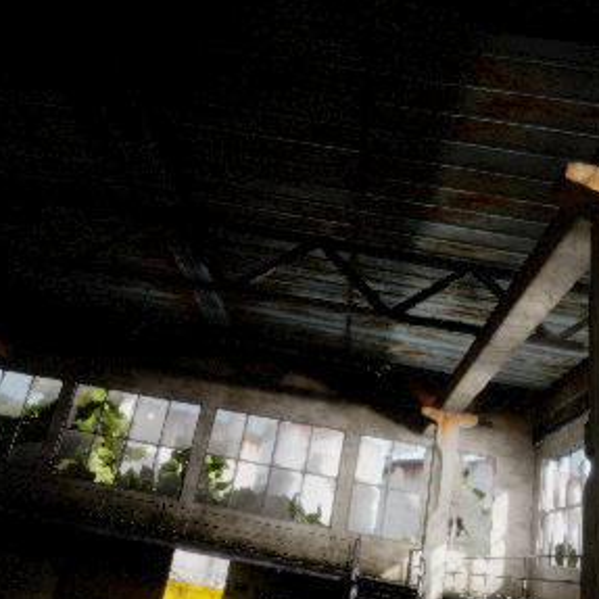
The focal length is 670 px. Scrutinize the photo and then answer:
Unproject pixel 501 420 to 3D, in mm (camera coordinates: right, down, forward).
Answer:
(5600, 3317, 18358)

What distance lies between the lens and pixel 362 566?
56.3ft

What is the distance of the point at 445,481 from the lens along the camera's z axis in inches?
574

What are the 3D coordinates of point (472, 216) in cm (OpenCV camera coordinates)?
(275, -133, 1048)

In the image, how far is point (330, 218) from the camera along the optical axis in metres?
11.6

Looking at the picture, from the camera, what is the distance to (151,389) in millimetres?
19123

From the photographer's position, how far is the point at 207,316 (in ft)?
59.9

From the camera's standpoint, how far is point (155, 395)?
62.6 feet

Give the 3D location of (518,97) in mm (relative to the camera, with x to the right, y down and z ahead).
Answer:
(2589, -2389, 7785)

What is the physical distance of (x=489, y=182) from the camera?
9528 millimetres

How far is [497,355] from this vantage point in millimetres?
10973

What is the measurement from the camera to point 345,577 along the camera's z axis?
14.9 m
